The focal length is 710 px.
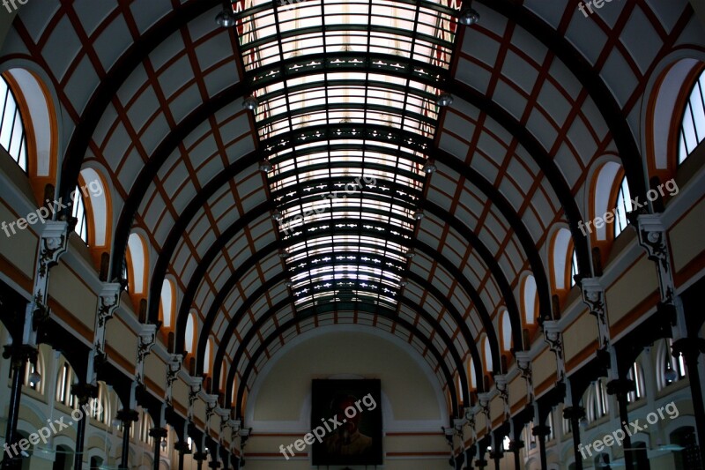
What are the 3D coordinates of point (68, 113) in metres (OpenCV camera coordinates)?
(-8.83, -3.78, 22.17)

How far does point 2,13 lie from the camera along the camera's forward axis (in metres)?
16.0

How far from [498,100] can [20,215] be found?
18.7 metres

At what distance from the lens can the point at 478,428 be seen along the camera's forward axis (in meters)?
51.1

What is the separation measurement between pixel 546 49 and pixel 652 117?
5.12 meters

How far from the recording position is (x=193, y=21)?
25.2 m

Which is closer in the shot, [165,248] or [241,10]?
[241,10]

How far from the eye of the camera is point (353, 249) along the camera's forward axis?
54.7 m

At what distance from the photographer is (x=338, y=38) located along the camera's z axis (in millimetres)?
30562

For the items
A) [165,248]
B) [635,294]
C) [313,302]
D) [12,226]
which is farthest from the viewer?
[313,302]

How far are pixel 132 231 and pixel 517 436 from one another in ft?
76.7

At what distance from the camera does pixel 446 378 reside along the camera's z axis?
200 feet

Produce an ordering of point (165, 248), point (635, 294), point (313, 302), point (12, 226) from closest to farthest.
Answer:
point (12, 226) → point (635, 294) → point (165, 248) → point (313, 302)

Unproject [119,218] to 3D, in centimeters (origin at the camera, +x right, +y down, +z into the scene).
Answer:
(-906, -65, 2772)

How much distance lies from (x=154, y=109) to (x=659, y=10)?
17.9 metres

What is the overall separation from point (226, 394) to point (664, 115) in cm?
4137

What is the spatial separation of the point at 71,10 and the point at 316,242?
109 feet

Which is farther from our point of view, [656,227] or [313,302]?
[313,302]

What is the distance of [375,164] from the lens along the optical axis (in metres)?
40.7

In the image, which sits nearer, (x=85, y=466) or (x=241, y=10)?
(x=241, y=10)

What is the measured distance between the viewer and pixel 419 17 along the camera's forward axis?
28.5 m

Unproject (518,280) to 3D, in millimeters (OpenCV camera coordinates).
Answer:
(8798, 2427, 37781)

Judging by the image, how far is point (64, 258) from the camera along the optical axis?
22.8 m
